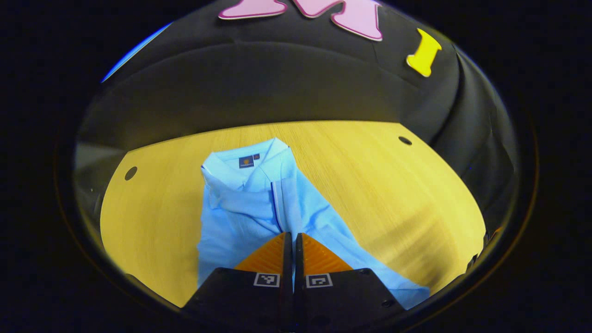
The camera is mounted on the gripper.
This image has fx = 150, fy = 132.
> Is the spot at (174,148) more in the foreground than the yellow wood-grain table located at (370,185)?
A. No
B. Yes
A.
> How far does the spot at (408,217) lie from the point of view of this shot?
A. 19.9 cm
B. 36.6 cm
A.
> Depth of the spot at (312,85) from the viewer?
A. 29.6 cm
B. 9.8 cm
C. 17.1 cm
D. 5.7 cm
A.
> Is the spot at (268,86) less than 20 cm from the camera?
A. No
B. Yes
A.
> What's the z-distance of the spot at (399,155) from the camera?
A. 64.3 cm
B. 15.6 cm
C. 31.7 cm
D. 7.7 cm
C.
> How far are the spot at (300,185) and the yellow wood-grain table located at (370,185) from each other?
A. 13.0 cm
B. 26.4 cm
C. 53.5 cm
A.
